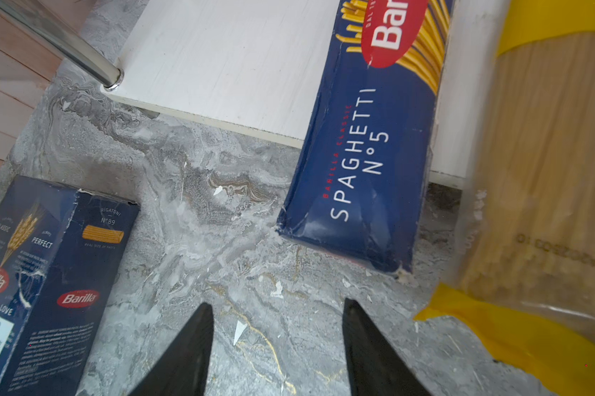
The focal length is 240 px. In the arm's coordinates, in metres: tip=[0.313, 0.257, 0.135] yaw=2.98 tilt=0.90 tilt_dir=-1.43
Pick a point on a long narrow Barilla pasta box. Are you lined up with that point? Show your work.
Long narrow Barilla pasta box: at (32, 292)
Spot straight below the gripper: (320, 296)
Error right in the image: about -0.244 m
Error up in the image: about 0.003 m
Image right, in the arm's axes = (cos(yaw), sin(yaw)) = (cos(2.98), sin(2.98)) = (-0.987, 0.161)
Image up, in the arm's axes = (-sin(yaw), cos(yaw)) = (-0.161, -0.987)
Move = error right * image right + error up * image up = -0.244 * (-0.987, 0.161) + 0.003 * (-0.161, -0.987) = (0.240, -0.042) m
New position = tip + move = (0.313, 0.257) + (0.240, -0.042) = (0.553, 0.215) m
Length of the move = sqrt(0.240^2 + (-0.042)^2) = 0.244 m
Lined up (within 0.02 m)? 0.244 >= 0.02, so no
